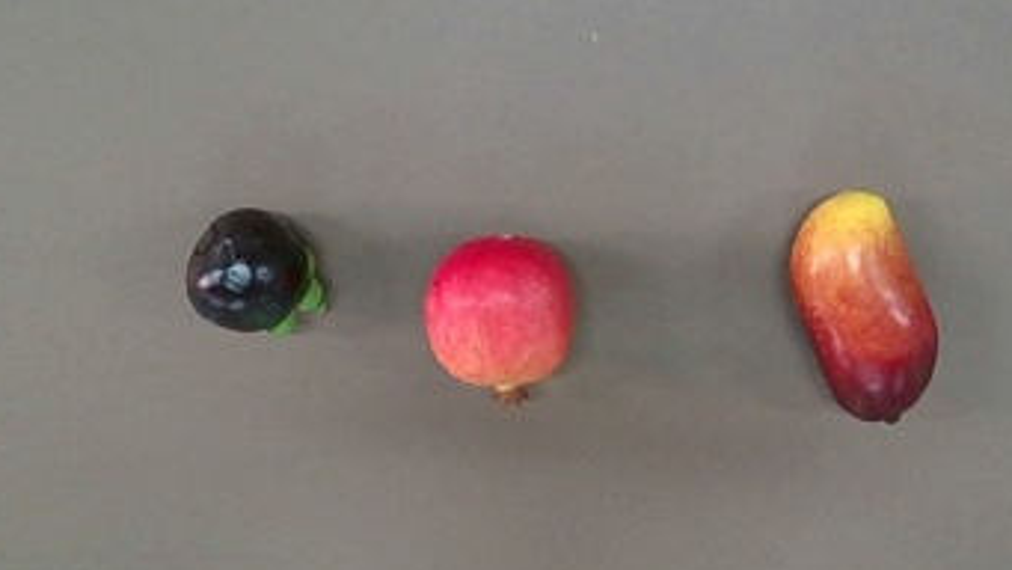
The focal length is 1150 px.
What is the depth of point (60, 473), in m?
0.657
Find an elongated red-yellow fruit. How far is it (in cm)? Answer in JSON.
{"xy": [859, 292], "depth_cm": 56.9}
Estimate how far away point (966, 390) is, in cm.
63.3
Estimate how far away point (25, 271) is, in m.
0.624
